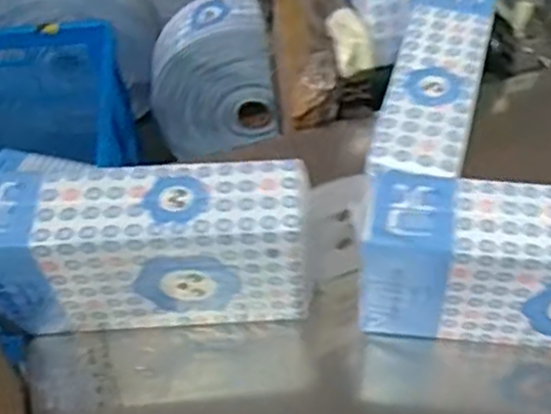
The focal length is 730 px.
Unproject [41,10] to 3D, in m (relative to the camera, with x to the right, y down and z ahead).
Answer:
(-0.572, -0.481, 1.931)

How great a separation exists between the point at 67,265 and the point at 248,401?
242 mm

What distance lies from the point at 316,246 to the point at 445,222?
0.147m

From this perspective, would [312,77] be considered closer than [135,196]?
No

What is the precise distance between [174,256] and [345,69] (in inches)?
15.46

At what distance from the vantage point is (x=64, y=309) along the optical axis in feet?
2.479

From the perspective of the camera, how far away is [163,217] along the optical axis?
27.07 inches

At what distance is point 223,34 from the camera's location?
1760 millimetres

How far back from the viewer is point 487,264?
2.101 feet

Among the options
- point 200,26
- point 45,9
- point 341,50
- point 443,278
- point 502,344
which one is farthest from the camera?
point 45,9

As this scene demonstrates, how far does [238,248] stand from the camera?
686 mm

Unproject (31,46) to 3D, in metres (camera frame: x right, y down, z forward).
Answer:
(-0.569, -0.373, 1.837)

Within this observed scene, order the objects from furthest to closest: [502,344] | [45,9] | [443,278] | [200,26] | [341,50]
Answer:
1. [45,9]
2. [200,26]
3. [341,50]
4. [502,344]
5. [443,278]

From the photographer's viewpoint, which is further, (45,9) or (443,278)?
(45,9)

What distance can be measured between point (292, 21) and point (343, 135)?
25.9cm

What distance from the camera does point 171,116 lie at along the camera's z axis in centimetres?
186.3

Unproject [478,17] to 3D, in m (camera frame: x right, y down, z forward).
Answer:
(0.231, -0.215, 0.829)

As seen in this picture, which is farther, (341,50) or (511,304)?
(341,50)

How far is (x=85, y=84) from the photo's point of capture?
74.25 inches

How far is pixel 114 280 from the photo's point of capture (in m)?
0.718

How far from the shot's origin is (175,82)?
71.71 inches

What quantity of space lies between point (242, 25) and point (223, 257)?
3.802 feet

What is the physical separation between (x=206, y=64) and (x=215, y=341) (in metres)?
1.106
